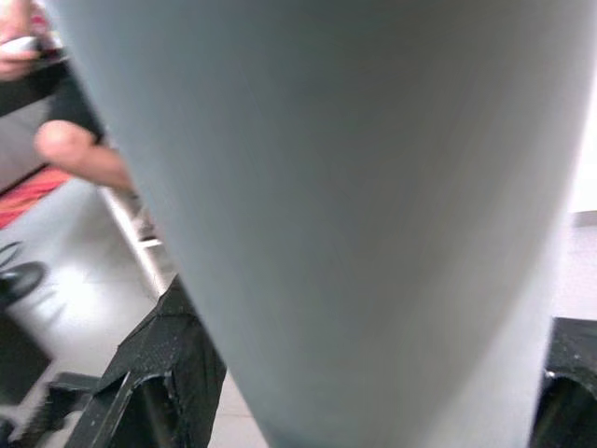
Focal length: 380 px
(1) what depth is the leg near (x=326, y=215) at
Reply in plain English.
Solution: Approximately 1.7 inches.
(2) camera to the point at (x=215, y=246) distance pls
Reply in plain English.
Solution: Its depth is about 2.0 inches.
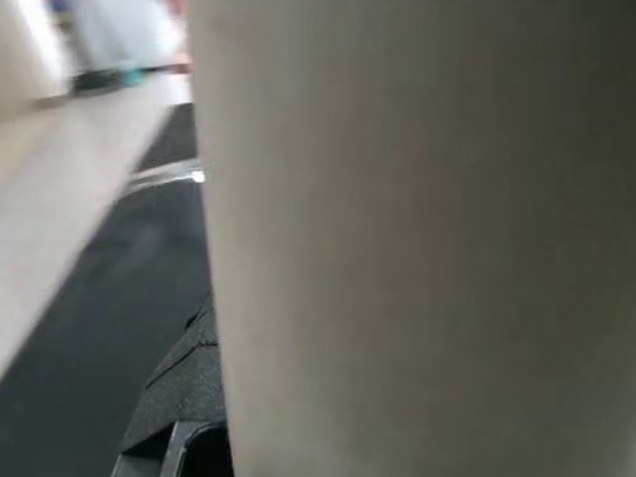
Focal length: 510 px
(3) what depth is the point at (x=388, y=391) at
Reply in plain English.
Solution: Approximately 1.9 inches.
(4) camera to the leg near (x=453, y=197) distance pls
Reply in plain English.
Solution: Its depth is about 1.5 inches.
